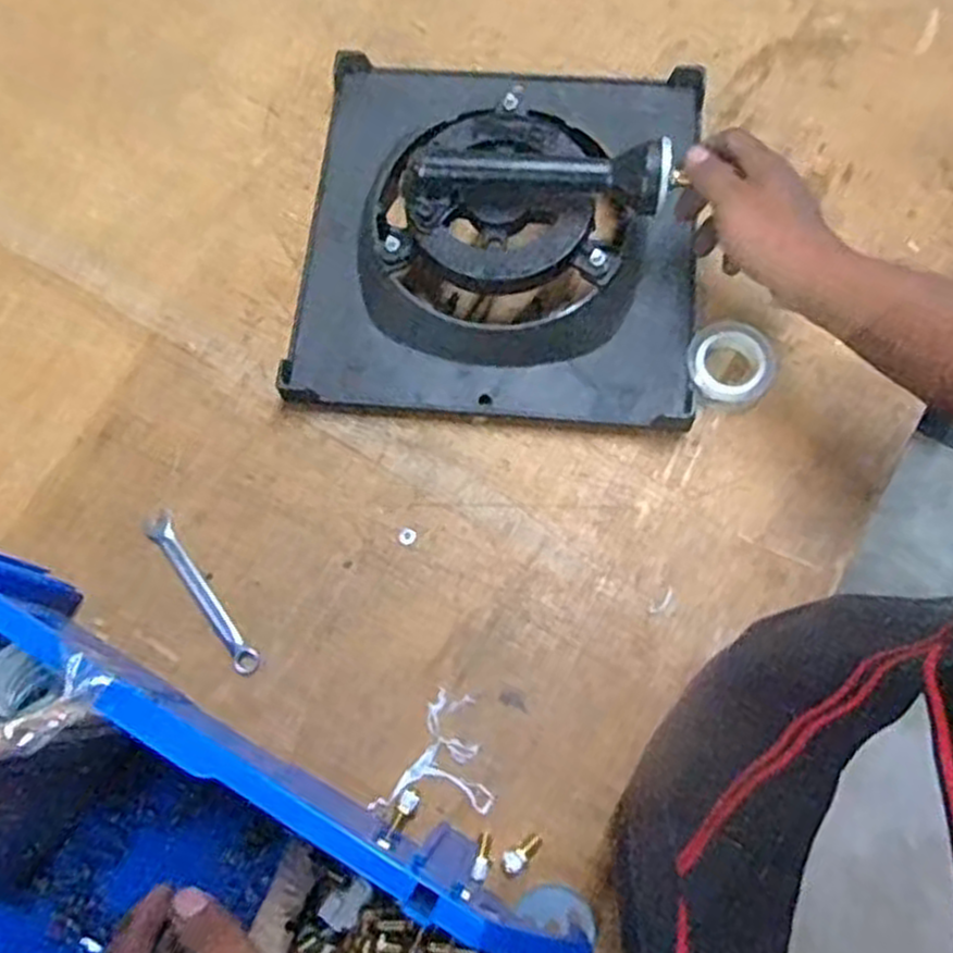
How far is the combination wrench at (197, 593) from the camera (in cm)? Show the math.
Opposite edges: (154, 519), (253, 673)
Physical size across the view ≈ 13.0 cm
Size in pixels = sqrt((253 - 154)^2 + (673 - 519)^2) = 183 px
Focal length ≈ 840 px
Depth = focal length * physical size / size in pixels = 840 * 13.0 / 183 = 59.7 cm
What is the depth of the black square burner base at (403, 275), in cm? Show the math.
Opposite edges: (304, 259), (695, 259)
Physical size across the view ≈ 28.5 cm
Size in pixels = 695 - 304 = 391 px
Depth = focal length * physical size / size in pixels = 840 * 28.5 / 391 = 61.2 cm
